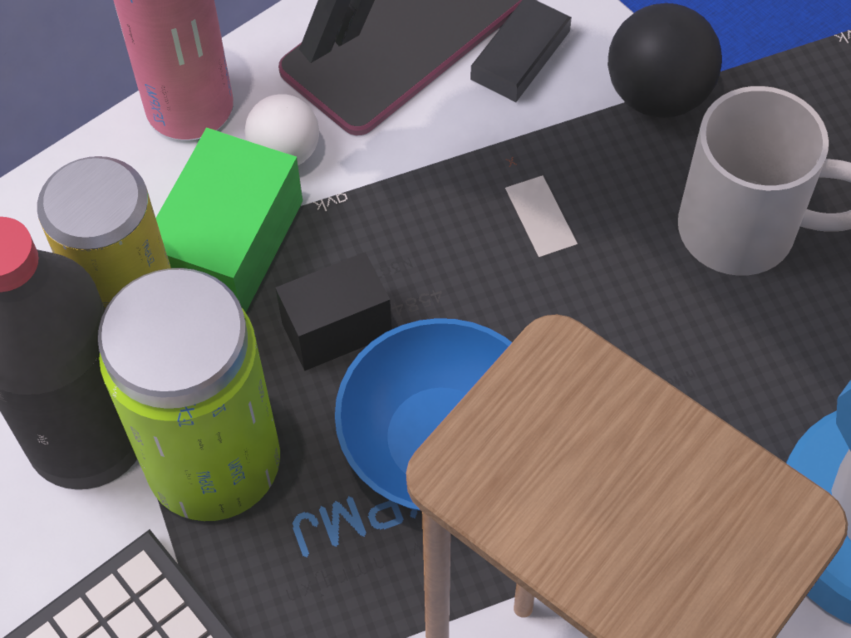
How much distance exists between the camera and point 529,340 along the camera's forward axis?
0.519 metres

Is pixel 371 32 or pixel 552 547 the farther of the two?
pixel 371 32

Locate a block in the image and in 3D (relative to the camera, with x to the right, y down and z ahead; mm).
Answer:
(520,48), at (57, -162, 923)

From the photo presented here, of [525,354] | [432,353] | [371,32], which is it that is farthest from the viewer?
[371,32]

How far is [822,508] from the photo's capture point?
1.604 ft

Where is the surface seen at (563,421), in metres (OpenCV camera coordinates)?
(0.045, 0.034, 0.504)

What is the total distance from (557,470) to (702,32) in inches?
17.53

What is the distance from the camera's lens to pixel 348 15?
0.774 m

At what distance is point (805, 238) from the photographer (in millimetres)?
876

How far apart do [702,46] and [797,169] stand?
0.290 feet

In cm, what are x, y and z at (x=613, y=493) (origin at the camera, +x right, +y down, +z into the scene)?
(6.0, 5.6, 49.2)

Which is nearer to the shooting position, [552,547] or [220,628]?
[552,547]

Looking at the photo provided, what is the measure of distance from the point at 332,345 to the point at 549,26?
0.826 feet

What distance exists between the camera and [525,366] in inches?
20.25

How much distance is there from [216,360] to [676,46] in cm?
34.5

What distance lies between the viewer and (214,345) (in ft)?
2.227

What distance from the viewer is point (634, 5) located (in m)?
2.091

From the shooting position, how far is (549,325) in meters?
0.522
